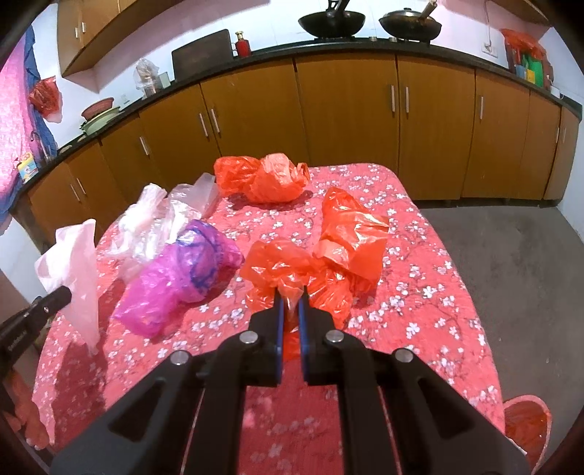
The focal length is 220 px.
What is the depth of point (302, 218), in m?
0.257
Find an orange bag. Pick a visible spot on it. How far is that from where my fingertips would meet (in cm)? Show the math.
Where the fingertips would meet: at (292, 300), depth ≈ 12.9 cm
Orange bag: at (272, 178), depth ≈ 24.4 cm
Forward = object depth − fingertip depth = 24.4 − 12.9 = 11.5 cm
Right of the fingertips ≈ -2.1 cm
Down from the fingertips ≈ -10.3 cm
Distance = √(forward² + right² + down²) = √(11.5² + (-2.1)² + (-10.3)²) = 15.6 cm
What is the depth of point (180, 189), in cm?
28.7
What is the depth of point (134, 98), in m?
1.157
